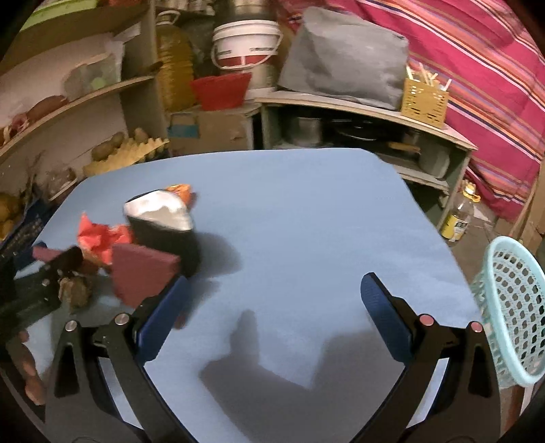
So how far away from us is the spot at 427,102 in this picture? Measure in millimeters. 443
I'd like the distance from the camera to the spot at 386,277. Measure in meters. 0.179
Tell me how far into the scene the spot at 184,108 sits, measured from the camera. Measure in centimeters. 74.8
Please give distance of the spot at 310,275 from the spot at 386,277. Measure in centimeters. 7.7
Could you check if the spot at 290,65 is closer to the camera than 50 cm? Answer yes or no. no
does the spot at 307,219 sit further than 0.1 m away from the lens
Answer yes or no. yes
